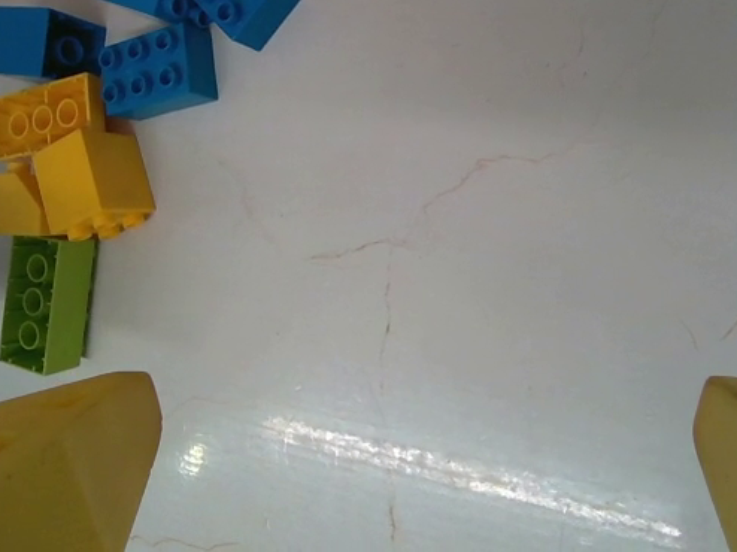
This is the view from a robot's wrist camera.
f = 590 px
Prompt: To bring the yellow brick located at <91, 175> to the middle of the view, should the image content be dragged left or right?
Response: right

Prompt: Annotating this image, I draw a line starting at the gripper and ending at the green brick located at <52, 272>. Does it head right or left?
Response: left

